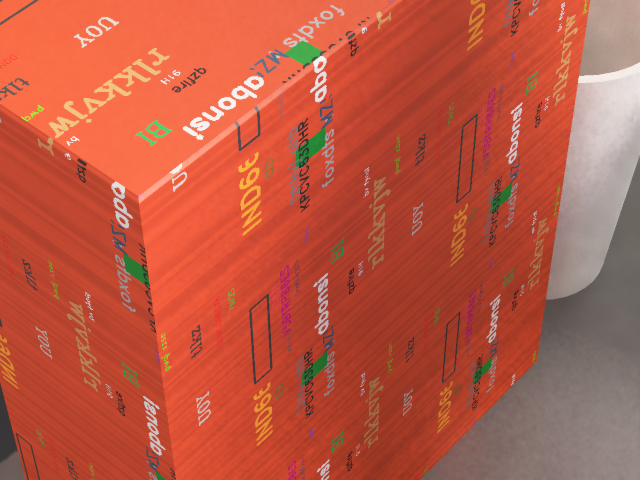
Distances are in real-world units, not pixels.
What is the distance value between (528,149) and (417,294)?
5.1cm

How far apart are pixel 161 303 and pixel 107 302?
0.017 meters

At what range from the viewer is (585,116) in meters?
0.475

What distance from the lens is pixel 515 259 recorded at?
0.471m

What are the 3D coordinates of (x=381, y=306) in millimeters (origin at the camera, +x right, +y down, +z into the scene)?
(16, 17, 413)

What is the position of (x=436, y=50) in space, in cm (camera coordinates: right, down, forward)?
(2.6, -4.3, 36.6)

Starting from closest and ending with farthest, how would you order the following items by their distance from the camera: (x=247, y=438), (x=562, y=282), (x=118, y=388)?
(x=118, y=388)
(x=247, y=438)
(x=562, y=282)

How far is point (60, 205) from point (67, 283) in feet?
0.087

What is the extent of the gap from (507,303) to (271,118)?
7.01 inches

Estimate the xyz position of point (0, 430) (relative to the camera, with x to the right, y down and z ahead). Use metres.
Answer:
(-0.199, 0.119, 1.001)

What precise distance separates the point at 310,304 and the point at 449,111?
57 mm

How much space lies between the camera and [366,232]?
384 millimetres

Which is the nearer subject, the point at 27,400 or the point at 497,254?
the point at 27,400

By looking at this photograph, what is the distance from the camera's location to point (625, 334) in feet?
1.774

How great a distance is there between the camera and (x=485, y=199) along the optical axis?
0.431 meters

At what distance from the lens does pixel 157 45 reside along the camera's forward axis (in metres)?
0.331

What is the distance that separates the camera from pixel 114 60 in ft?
1.077

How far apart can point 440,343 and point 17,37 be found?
0.567ft

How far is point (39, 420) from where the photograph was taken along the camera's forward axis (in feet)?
1.351

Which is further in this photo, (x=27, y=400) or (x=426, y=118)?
(x=27, y=400)

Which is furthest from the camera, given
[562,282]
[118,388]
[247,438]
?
[562,282]

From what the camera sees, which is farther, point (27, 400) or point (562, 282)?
point (562, 282)

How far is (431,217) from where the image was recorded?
16.11 inches
